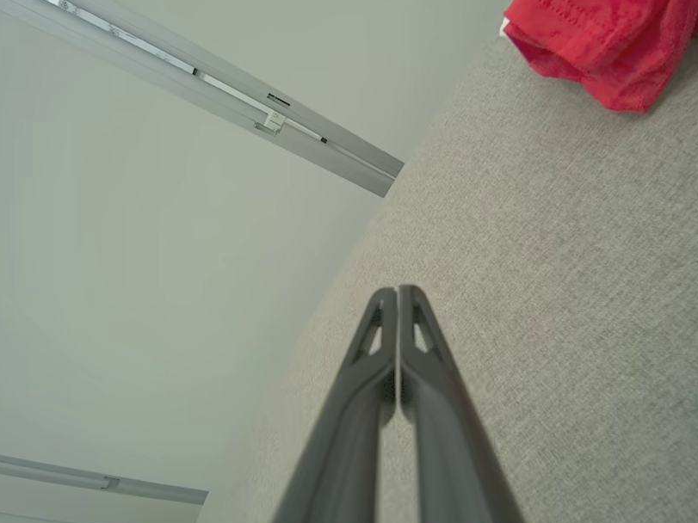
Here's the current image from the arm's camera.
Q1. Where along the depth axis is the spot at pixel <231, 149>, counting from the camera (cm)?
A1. Approximately 70.5 cm

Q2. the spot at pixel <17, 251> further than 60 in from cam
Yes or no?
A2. No

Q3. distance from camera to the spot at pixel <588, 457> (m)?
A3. Approximately 0.146 m

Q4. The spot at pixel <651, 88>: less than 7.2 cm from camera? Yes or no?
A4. No

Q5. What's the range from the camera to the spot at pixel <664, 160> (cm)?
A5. Approximately 16.0 cm

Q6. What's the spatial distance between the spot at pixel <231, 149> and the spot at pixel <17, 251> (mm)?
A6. Approximately 408 mm

